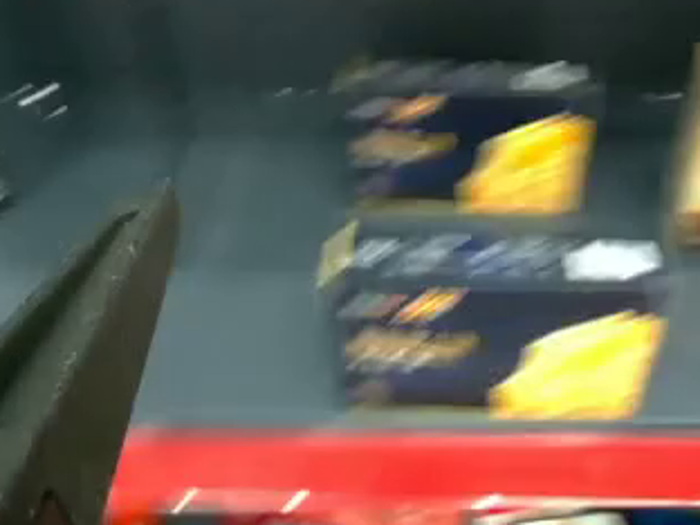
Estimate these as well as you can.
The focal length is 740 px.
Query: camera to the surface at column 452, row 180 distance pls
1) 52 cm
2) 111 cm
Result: 1
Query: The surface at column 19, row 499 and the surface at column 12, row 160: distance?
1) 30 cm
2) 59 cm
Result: 2
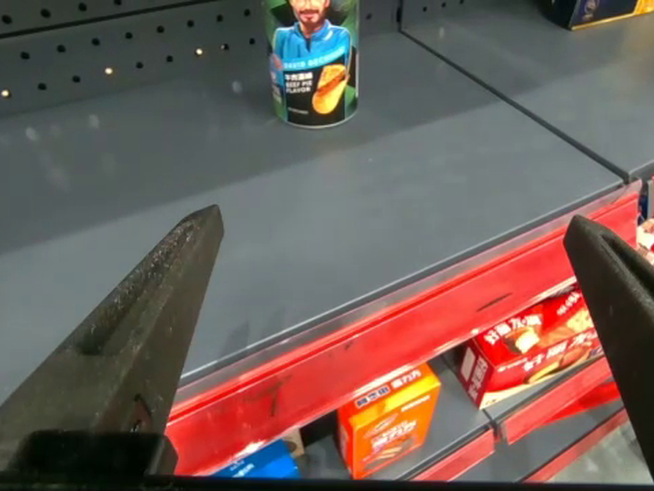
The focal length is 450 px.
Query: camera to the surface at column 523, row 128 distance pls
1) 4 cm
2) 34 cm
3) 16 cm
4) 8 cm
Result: 2
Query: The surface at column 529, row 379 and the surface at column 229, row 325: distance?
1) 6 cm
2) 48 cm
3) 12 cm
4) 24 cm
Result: 2
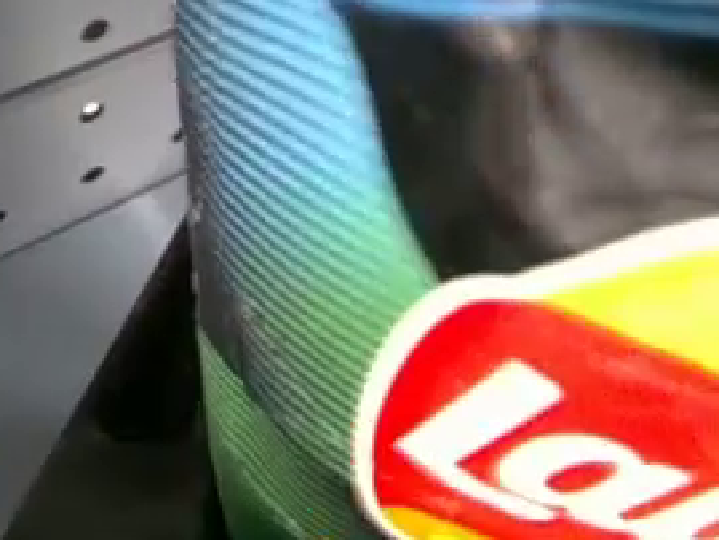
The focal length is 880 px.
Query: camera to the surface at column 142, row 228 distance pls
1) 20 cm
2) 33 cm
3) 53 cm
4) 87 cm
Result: 1
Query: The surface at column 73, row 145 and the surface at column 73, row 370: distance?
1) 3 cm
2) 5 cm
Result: 2
